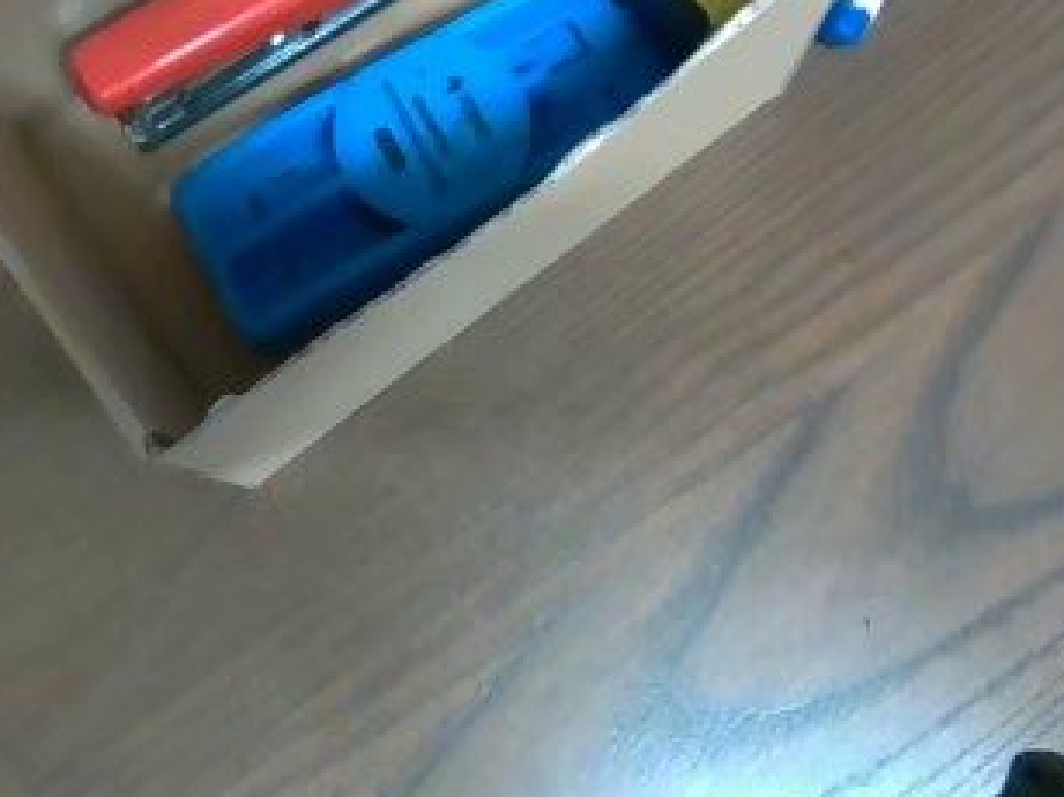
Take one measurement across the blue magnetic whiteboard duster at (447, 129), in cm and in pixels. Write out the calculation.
True size ≈ 13.5 cm
Endpoints: (214, 278), (626, 16)
Size in the image = √((626 − 214)² + (278 − 16)²) = 488 px
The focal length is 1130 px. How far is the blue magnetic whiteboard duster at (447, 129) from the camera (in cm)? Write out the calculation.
Depth = focal length × true size ÷ size in the image = 1130 × 13.5 ÷ 488 = 31.3 cm
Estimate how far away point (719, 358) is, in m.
0.319
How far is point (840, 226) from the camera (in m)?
0.322
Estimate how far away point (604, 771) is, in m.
0.306
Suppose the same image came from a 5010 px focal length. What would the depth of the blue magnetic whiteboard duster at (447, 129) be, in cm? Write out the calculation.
Depth = focal length × true size ÷ size in the image = 5010 × 13.5 ÷ 488 = 138.6 cm
